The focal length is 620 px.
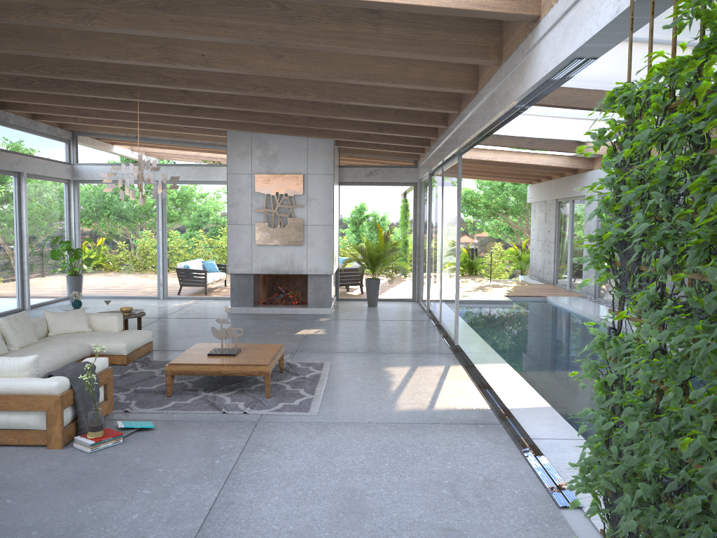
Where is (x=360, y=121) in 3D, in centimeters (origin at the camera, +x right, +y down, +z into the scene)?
(3, -237, 998)

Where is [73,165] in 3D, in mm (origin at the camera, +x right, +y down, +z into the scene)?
(-6406, -2319, 13940)

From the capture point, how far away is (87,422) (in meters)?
5.15

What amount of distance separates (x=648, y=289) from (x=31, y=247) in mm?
12743

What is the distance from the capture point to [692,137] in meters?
2.13

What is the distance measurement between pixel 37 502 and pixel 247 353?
117 inches

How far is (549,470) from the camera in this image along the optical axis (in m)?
4.42

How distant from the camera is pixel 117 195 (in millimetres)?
14043

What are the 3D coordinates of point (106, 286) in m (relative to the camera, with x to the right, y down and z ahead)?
(-5.77, 0.41, 14.19)

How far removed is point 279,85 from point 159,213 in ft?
24.1

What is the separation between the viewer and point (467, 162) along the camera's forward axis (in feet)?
53.6

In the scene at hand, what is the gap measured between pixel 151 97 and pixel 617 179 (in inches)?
300

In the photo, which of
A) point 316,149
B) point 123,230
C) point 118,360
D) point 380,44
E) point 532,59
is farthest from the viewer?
point 123,230

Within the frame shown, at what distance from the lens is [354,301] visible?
14.0 meters

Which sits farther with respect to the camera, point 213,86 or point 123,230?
point 123,230

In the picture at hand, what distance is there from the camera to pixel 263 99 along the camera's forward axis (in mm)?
8822

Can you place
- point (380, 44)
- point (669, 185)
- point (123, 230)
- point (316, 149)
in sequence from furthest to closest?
point (123, 230), point (316, 149), point (380, 44), point (669, 185)

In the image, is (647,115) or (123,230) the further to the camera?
(123,230)

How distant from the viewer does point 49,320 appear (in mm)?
7888

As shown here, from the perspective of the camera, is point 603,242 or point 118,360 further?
point 118,360

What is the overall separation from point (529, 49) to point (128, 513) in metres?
4.06

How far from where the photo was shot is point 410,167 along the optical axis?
45.5 ft

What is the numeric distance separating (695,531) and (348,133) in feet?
32.0
